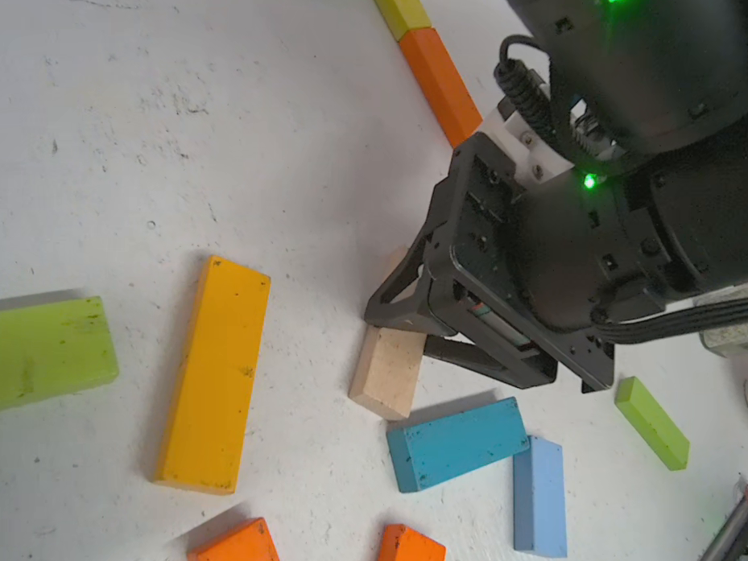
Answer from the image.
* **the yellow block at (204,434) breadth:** 30 mm.
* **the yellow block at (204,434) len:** 89 mm.
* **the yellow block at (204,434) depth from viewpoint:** 211 mm.
